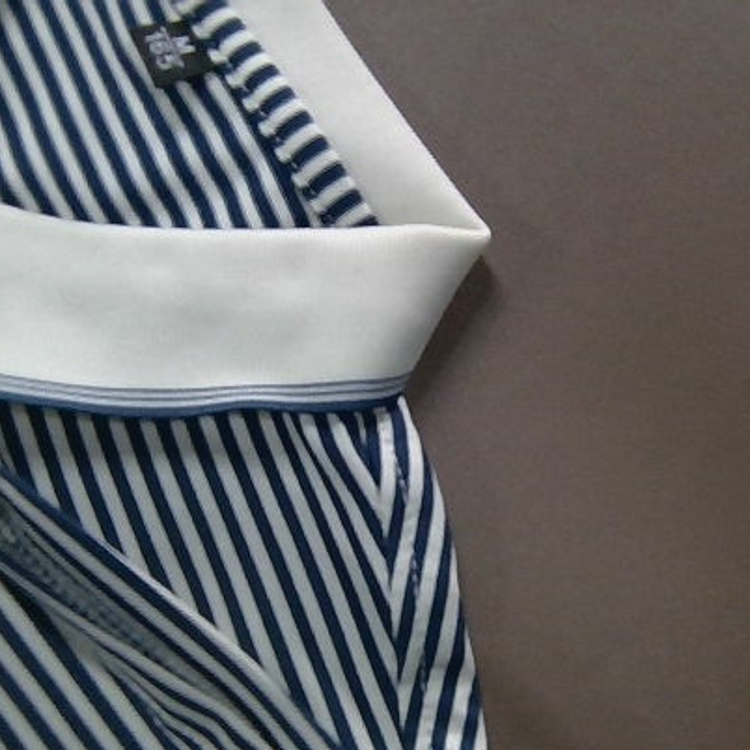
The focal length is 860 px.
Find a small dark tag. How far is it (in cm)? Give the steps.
Location: (174, 56)
Opposite edges: (143, 62), (195, 39)
Size in pixels = sqrt((195 - 143)^2 + (62 - 39)^2) = 57 px
True size ≈ 1.3 cm
Distance from the camera = focal length * true size / size in pixels = 860 * 1.3 / 57 = 19.6 cm
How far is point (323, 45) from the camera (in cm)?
20.0
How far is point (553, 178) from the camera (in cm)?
20.2
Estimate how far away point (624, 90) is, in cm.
20.7
